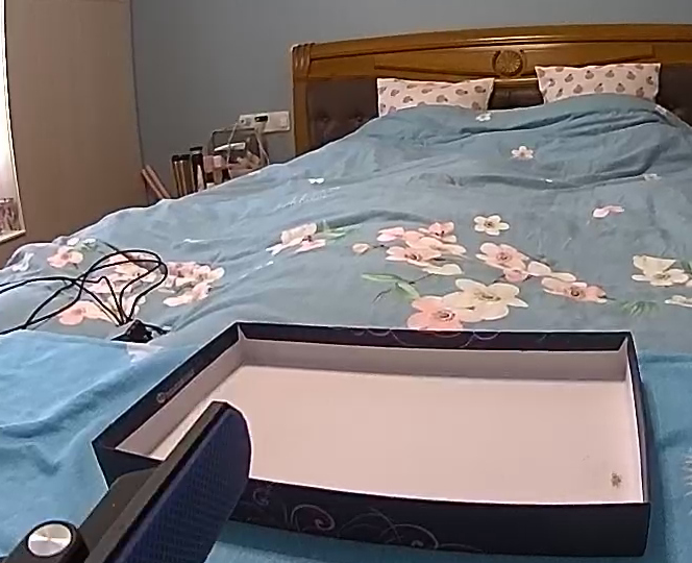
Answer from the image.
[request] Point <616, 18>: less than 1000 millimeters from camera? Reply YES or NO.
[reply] NO
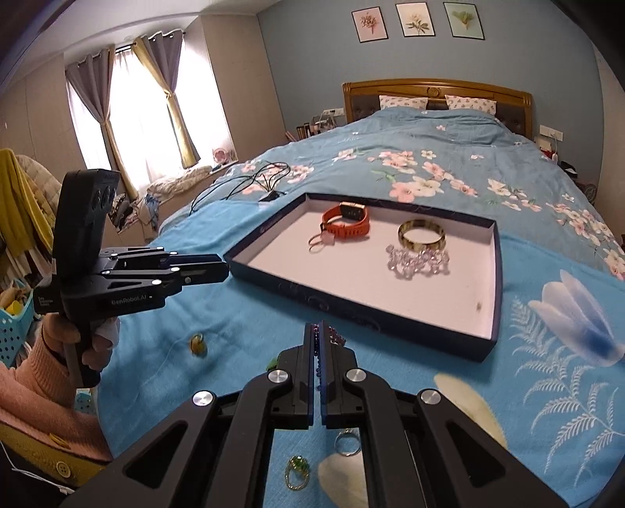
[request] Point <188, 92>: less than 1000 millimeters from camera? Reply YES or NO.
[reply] NO
